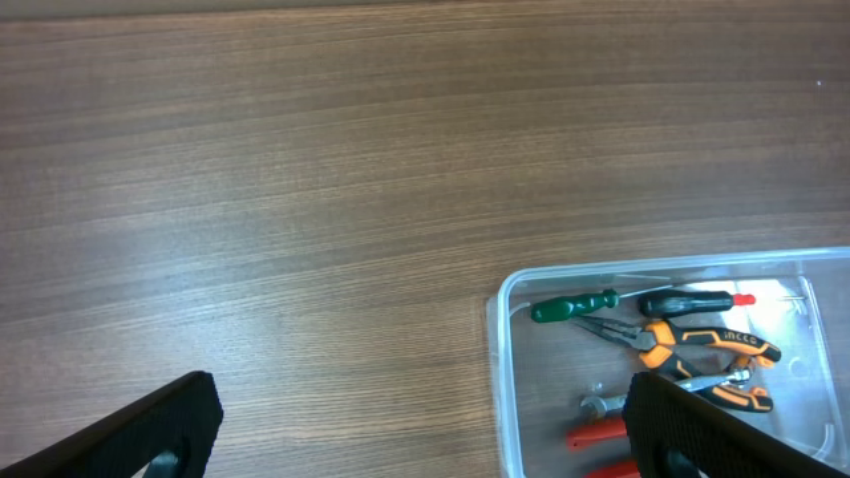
Is the green-handled screwdriver sitting left or right of the fingertips?
Answer: right
How far forward, along the gripper's axis, is the green-handled screwdriver from the tips of the jaws? In inches, please. Number only.
Answer: 8.3
